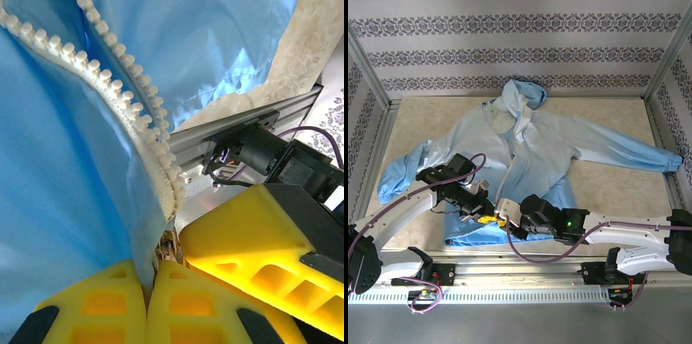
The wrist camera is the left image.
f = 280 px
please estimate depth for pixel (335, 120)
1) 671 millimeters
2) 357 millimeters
1
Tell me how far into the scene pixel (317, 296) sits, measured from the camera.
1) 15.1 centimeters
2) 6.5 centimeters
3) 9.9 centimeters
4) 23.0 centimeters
3
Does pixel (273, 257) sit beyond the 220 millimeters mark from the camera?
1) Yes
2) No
2
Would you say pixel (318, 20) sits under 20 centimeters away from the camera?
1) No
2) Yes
1
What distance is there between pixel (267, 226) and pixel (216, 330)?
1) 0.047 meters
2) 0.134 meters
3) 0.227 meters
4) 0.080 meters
1
